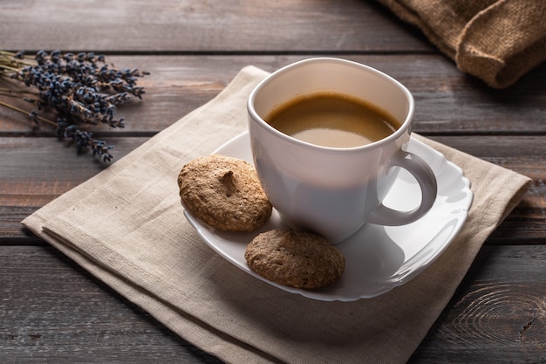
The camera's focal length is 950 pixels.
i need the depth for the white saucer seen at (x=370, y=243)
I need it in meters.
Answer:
approximately 0.508 m
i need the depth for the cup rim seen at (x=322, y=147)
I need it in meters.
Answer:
approximately 0.462 m
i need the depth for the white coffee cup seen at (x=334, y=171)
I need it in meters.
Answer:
approximately 0.469 m
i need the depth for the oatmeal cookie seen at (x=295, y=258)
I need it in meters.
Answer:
approximately 0.469 m
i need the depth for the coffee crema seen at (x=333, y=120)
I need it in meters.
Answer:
approximately 0.524 m
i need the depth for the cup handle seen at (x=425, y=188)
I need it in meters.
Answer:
approximately 0.477 m
